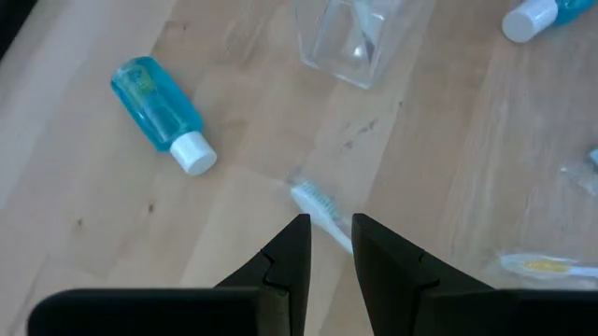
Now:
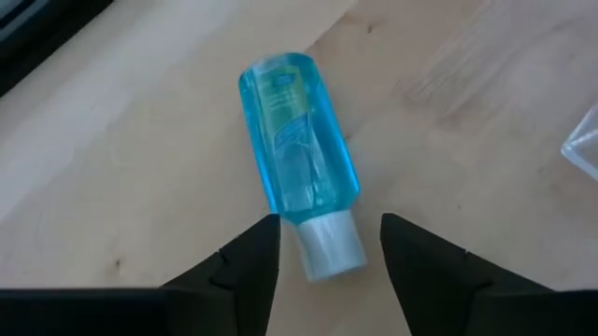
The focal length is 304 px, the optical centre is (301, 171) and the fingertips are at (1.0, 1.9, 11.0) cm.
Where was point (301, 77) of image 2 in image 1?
[145, 71]
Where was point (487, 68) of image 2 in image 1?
[257, 28]
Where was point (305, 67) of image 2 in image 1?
[146, 64]
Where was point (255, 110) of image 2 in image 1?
[126, 97]
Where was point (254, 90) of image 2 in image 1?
[121, 85]
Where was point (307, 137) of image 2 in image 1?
[160, 102]
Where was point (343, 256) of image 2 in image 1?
[196, 152]
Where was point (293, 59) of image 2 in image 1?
[138, 61]
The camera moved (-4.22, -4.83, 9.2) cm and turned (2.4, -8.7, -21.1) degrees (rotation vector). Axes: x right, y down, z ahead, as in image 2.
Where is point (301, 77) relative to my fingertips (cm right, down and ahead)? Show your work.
Same point in image 1: (145, 71)
Lens distortion: small
Corrected for the turn = (145, 71) rotated by (-2.4, 8.7, 21.1) degrees = (240, 52)
Disparity in x = 240 - 301 = -61 px
Pixels from centre = 240 - 301 = -61 px
Depth = (focal length * move right - pixels from centre * move ahead) / disparity = (304 * (-4.22) - (-61) * 9.2) / (-61) = (-1282.88 - (-561.2)) / (-61) = -721.68 / (-61) = 11.8 cm
Right of the camera = (x - centre x) * depth / focal length = (301 - 301) * 11.8 / 304 = 0.0 cm
Down from the camera = (y - centre y) * depth / focal length = (77 - 171) * 11.8 / 304 = -3.6 cm
From the fingertips = (right, down, depth) - fingertips = (0.0, -3.6, 11.8) - (1.0, 1.9, 11.0) = (-1.0, -5.5, 0.8) cm
Between the fingers? no
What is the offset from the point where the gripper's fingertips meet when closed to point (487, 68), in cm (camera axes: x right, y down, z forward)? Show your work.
Same point in image 1: (257, 28)
Lens distortion: small
Corrected for the turn = (257, 28) rotated by (-2.4, 8.7, 21.1) degrees = (354, 45)
Disparity in x = 354 - 487 = -133 px
Pixels from centre = 354 - 301 = 53 px
Depth = (focal length * move right - pixels from centre * move ahead) / disparity = (304 * (-4.22) - 53 * 9.2) / (-133) = (-1282.88 - 487.6) / (-133) = -1770.48 / (-133) = 13.3 cm
Right of the camera = (x - centre x) * depth / focal length = (487 - 301) * 13.3 / 304 = 8.1 cm
Down from the camera = (y - centre y) * depth / focal length = (68 - 171) * 13.3 / 304 = -4.5 cm
From the fingertips = (right, down, depth) - fingertips = (8.1, -4.5, 13.3) - (1.0, 1.9, 11.0) = (7.1, -6.4, 2.3) cm
Between the fingers? no
